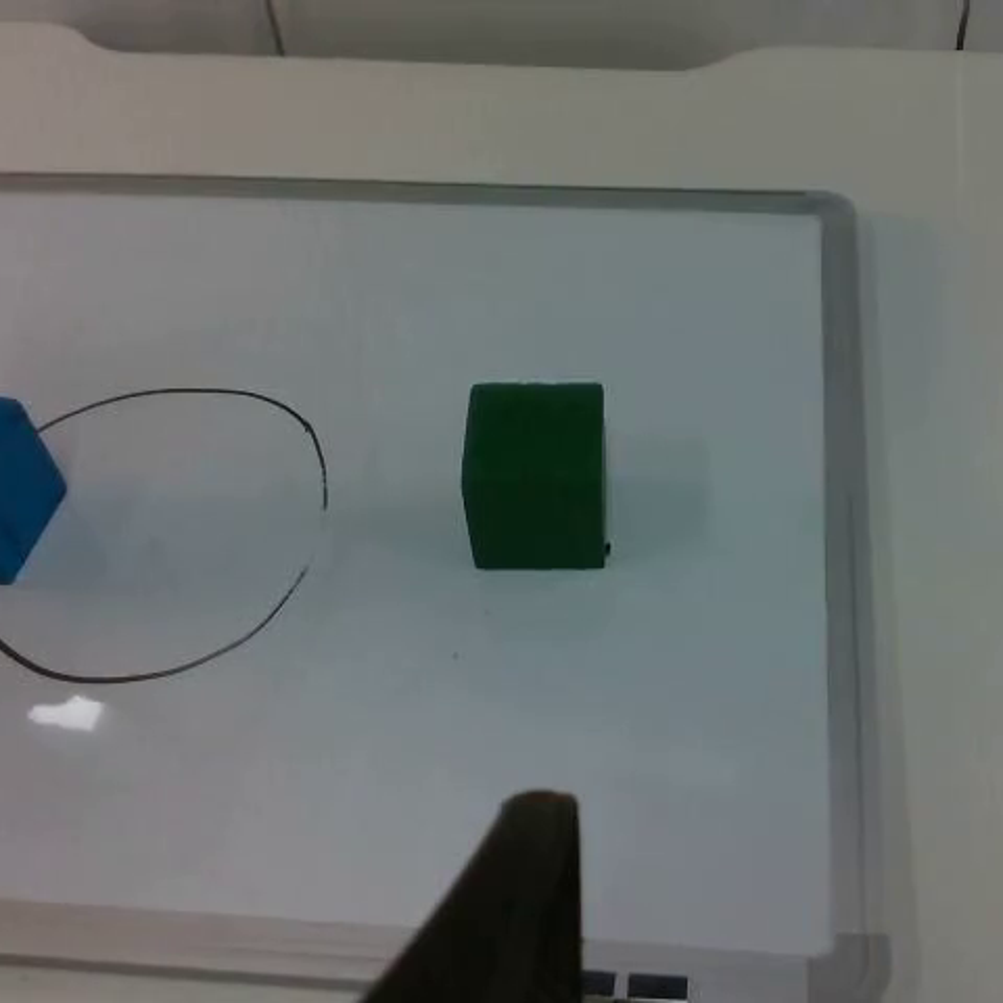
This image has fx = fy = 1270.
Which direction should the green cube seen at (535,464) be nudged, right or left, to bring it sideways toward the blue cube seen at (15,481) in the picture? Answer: Left.
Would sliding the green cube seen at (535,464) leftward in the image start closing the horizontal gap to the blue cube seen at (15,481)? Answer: Yes.
